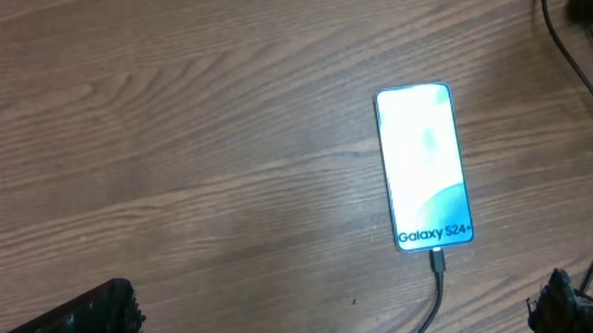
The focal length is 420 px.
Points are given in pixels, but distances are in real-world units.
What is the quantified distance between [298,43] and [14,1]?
28.4 cm

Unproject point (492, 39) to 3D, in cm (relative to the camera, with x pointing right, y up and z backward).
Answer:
(20.3, 13.1, -41.3)

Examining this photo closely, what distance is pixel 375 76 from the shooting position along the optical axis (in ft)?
1.366

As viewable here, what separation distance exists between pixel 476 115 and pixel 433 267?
0.514 ft

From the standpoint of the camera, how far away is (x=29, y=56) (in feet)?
1.440

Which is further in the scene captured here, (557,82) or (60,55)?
(60,55)

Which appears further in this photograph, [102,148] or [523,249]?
[102,148]

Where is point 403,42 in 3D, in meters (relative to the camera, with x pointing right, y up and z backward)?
(0.110, 0.127, -0.418)

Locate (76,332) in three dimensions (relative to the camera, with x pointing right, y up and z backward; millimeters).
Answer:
(-39, -30, -81)

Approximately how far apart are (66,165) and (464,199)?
380 mm

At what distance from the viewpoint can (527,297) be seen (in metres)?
0.386

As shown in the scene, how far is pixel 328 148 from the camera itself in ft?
1.351

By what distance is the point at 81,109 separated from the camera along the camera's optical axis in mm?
430

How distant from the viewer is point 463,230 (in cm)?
38.8

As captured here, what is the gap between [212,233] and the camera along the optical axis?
0.410 meters

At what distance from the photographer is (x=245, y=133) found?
1.371 feet

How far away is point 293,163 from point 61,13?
275 millimetres

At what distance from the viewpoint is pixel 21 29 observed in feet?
1.451

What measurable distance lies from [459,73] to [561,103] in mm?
110

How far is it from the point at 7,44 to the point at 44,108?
0.076 m
